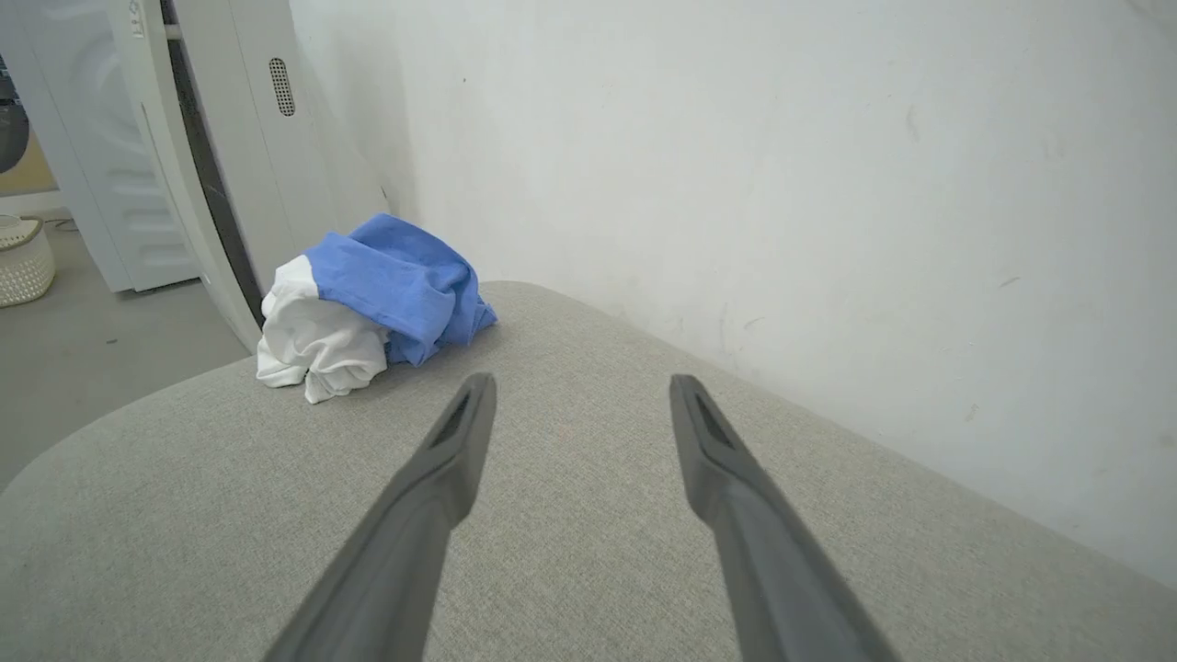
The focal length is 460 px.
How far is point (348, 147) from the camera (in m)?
0.872
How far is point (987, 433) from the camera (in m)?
0.413
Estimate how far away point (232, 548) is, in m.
0.241
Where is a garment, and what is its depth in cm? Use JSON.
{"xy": [373, 300], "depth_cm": 33.2}
